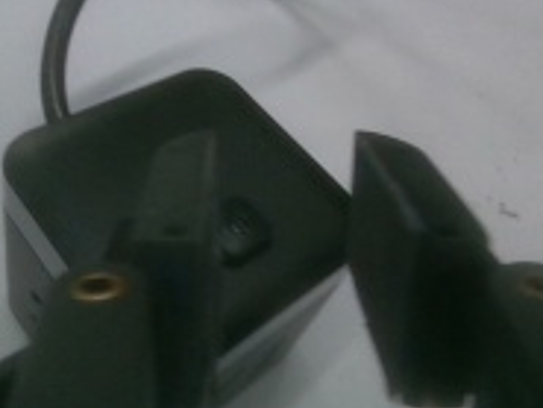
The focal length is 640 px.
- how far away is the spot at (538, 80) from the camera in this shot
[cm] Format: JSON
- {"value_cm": 29.5}
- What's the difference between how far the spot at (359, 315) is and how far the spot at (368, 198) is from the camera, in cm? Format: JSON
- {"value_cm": 9.3}
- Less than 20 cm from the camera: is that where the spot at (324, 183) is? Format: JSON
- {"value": true}
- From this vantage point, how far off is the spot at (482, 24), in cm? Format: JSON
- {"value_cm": 31.1}
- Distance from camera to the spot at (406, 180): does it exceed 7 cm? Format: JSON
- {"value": true}
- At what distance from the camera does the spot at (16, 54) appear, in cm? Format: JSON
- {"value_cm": 21.1}
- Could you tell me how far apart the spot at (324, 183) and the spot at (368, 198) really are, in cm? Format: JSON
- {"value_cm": 4.0}
